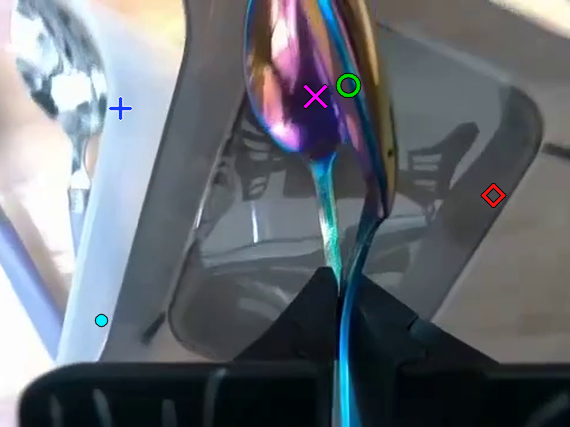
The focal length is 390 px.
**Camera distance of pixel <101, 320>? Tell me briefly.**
It's about 189 mm away.

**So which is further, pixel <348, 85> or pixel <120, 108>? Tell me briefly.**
Pixel <120, 108> is further away.

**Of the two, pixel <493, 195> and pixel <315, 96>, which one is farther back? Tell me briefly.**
I'd go with pixel <493, 195>.

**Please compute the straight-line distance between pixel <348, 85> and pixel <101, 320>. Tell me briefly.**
Somewhere around 160 mm.

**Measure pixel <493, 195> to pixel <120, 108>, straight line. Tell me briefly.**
The distance is about 161 mm.

